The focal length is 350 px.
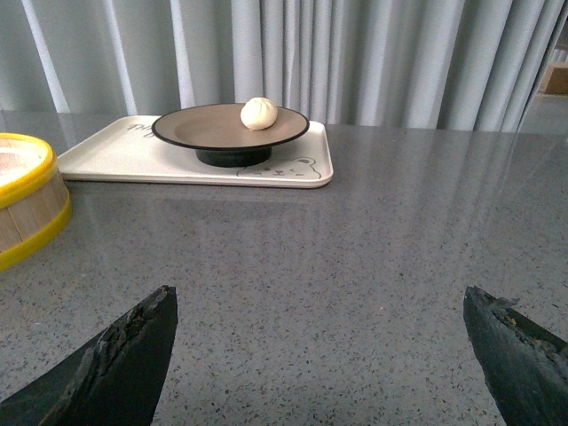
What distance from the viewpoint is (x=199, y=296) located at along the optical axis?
0.921ft

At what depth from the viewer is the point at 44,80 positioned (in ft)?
2.518

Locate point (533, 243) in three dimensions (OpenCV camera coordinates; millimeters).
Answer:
(252, 27, 353)

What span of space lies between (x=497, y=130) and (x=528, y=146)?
97 mm

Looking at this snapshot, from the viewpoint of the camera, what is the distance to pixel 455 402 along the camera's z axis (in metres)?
0.205

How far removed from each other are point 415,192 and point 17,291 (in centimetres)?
42.8

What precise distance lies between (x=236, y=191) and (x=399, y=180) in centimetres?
22.0

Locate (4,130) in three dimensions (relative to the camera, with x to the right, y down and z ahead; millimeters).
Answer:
(-536, -166, 671)

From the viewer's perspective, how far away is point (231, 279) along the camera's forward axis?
11.78 inches

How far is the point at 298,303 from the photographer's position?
0.275 metres

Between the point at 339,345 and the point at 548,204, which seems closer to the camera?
the point at 339,345

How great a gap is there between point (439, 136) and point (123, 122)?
614mm

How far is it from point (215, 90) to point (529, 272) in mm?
618

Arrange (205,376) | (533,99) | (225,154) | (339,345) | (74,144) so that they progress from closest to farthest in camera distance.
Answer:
(205,376)
(339,345)
(225,154)
(74,144)
(533,99)

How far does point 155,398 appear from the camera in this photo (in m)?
0.089

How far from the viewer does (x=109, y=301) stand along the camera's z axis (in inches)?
10.82

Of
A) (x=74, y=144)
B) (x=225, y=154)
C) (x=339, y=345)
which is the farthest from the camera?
(x=74, y=144)

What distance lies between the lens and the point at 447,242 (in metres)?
0.353

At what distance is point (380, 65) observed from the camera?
0.646 m

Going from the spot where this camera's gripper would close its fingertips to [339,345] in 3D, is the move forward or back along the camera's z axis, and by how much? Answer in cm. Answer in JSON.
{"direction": "forward", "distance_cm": 14.0}

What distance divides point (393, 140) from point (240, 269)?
44.6 centimetres

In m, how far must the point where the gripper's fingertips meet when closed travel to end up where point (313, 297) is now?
0.186

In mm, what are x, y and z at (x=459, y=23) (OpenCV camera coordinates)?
(301, -334, 602)

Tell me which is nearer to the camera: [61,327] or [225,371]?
[225,371]

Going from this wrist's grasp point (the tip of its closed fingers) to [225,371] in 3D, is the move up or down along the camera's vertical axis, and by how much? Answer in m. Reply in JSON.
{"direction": "down", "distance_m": 0.075}

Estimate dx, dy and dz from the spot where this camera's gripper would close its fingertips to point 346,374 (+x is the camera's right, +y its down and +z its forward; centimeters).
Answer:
(3.1, 7.6, 12.1)

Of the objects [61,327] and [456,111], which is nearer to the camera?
[61,327]
